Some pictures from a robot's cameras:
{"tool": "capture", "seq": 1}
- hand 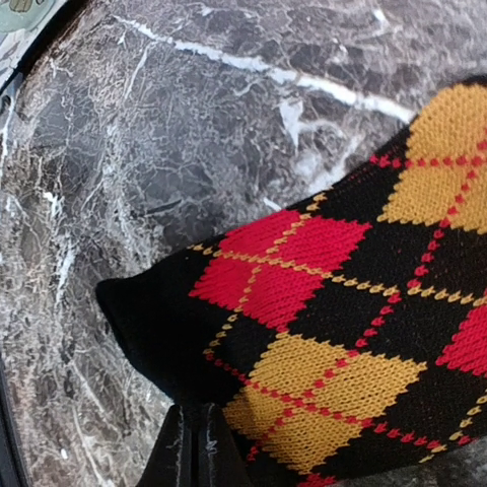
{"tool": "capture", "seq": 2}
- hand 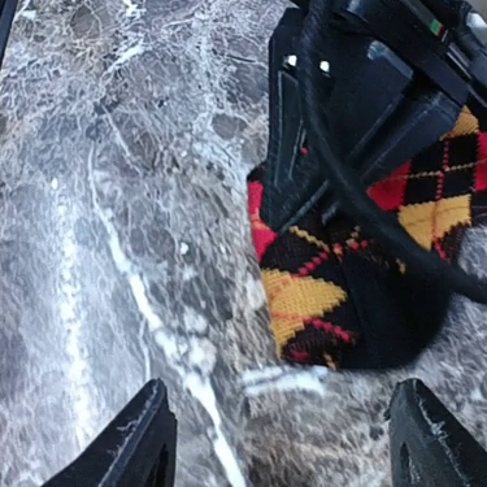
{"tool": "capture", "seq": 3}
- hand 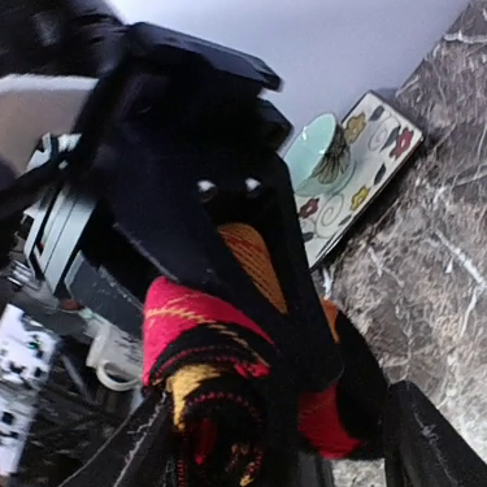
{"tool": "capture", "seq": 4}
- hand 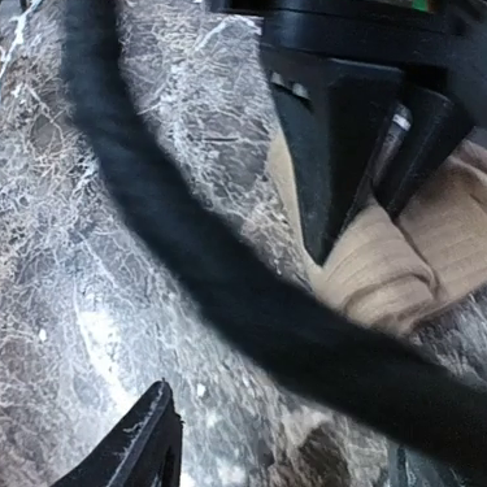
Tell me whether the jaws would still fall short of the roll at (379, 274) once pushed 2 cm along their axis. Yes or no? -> Yes.
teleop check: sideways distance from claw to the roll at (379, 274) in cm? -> 2.8 to the right
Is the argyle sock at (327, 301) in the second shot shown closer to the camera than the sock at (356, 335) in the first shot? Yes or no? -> No.
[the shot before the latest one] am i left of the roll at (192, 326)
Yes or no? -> No.
